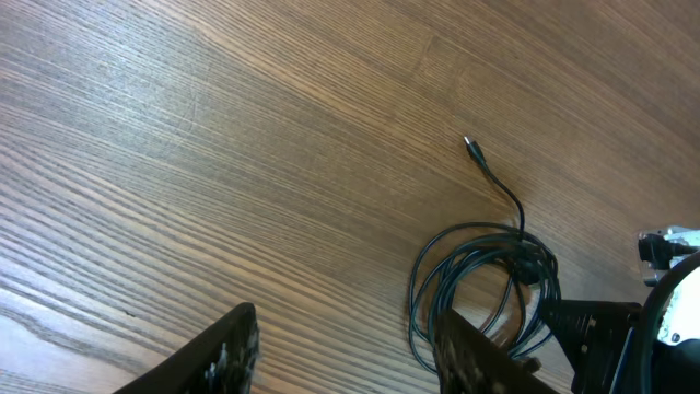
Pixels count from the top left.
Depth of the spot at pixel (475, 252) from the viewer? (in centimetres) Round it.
About 32 cm.
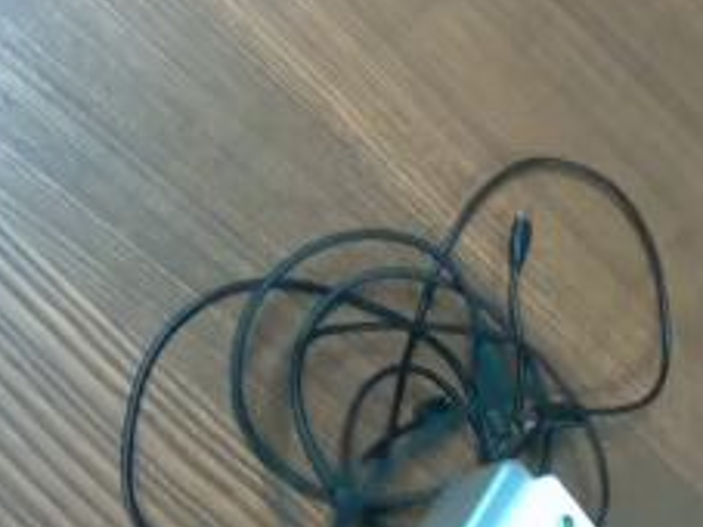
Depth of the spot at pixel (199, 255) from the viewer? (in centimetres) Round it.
About 40 cm.
